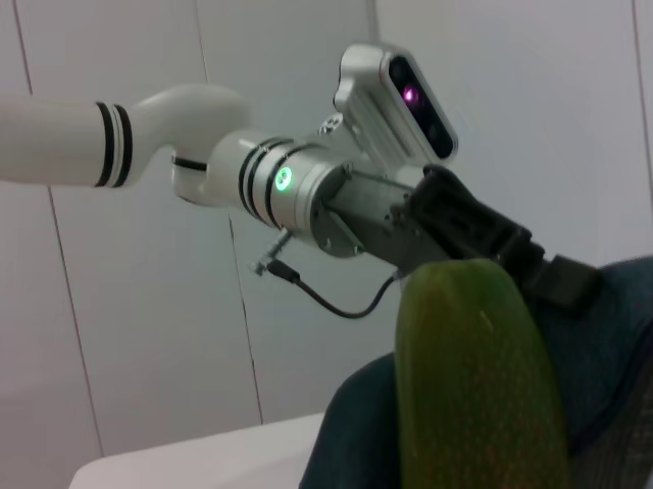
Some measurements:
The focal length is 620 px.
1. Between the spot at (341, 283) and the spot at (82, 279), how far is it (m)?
About 0.55 m
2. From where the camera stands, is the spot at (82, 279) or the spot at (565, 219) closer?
The spot at (565, 219)
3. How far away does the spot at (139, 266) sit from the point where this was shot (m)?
About 1.33 m
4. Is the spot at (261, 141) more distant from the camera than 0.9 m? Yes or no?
No
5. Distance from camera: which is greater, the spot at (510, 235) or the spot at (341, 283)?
The spot at (341, 283)
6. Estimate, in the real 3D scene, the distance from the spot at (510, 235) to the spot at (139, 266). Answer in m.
About 1.16 m
